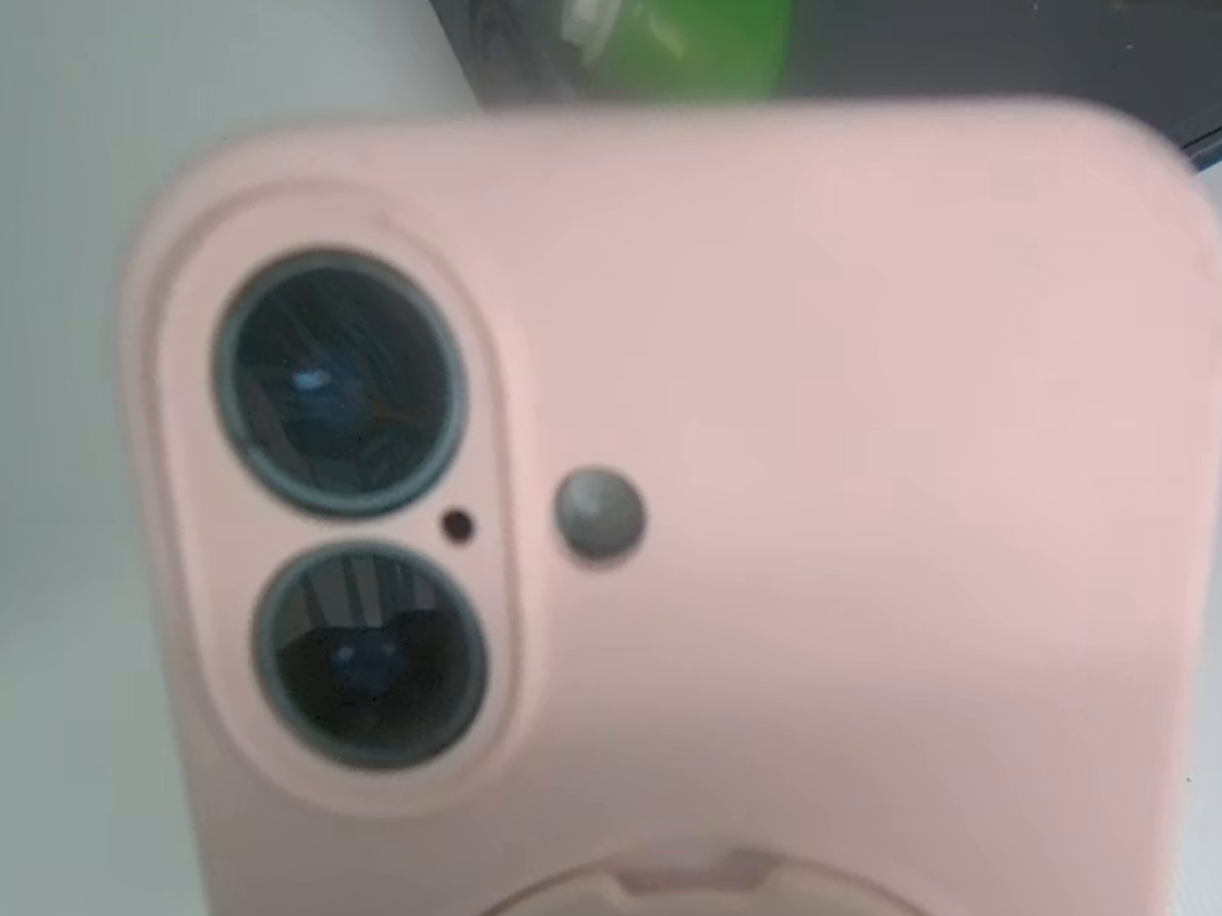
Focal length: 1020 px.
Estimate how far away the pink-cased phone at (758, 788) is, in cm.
7.4
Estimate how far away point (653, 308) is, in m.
0.067
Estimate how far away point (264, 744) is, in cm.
7.2
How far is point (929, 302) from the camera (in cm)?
6.7
